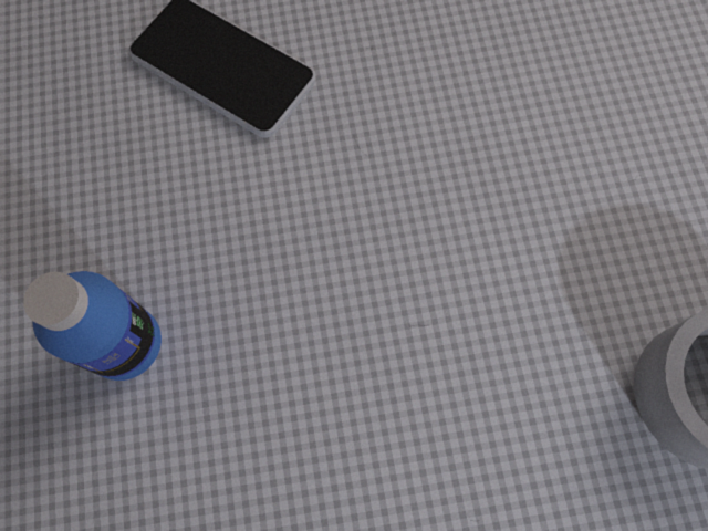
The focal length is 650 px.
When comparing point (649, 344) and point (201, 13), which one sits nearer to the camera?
point (649, 344)

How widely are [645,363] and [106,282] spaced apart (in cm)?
34.2

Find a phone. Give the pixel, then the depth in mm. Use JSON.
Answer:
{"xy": [224, 65], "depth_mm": 516}

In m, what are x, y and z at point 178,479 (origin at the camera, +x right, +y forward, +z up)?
(-0.115, 0.423, -0.140)

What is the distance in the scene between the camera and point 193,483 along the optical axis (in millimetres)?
422

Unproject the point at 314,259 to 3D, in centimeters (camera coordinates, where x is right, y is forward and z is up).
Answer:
(-2.9, 47.1, 0.4)

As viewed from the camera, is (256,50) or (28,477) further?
(256,50)

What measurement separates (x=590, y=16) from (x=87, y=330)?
0.451 m

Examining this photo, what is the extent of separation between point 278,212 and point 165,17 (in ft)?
0.655

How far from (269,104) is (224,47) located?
6.7 centimetres

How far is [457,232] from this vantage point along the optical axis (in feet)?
1.561

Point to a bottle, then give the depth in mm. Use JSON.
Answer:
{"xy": [92, 324], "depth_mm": 363}

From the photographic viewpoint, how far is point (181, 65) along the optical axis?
0.517 metres

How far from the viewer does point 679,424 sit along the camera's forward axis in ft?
1.274

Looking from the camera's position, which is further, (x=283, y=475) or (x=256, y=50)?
(x=256, y=50)

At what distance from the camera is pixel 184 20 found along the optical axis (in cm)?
53.1

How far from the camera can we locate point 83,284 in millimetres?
366

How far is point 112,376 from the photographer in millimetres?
428

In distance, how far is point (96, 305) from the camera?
365 millimetres
